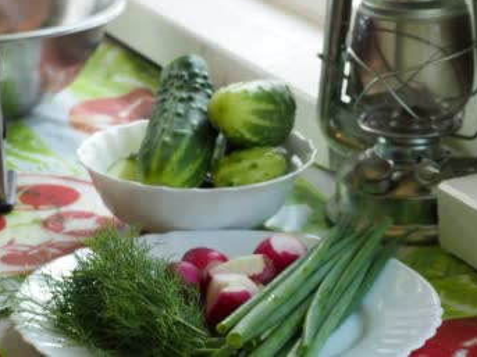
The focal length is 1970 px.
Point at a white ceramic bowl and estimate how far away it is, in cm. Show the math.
Pixel: (185, 200)
Opposite edges: (91, 178), (285, 197)
Apparent size = √((285 - 91)² + (197 - 178)²) = 195 px
Physical size ≈ 12.8 cm
Depth = focal length × physical size / apparent size = 1970 × 12.8 / 195 = 129.3 cm
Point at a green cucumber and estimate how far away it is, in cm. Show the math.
Pixel: (180, 128)
Opposite edges: (170, 186), (191, 56)
Apparent size = √((191 - 170)² + (186 - 56)²) = 132 px
Physical size ≈ 8.9 cm
Depth = focal length × physical size / apparent size = 1970 × 8.9 / 132 = 132.8 cm
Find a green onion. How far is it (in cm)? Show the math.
Pixel: (281, 292)
Opposite edges: (230, 343), (341, 229)
Apparent size = √((341 - 230)² + (343 - 229)²) = 159 px
Physical size ≈ 9.1 cm
Depth = focal length × physical size / apparent size = 1970 × 9.1 / 159 = 112.7 cm
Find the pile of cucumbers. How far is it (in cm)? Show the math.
Pixel: (212, 131)
Opposite edges: (111, 167), (294, 115)
Apparent size = √((294 - 111)² + (167 - 115)²) = 190 px
Physical size ≈ 12.7 cm
Depth = focal length × physical size / apparent size = 1970 × 12.7 / 190 = 131.7 cm
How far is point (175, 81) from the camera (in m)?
1.375
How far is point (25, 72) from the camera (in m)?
1.512
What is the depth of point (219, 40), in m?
1.571
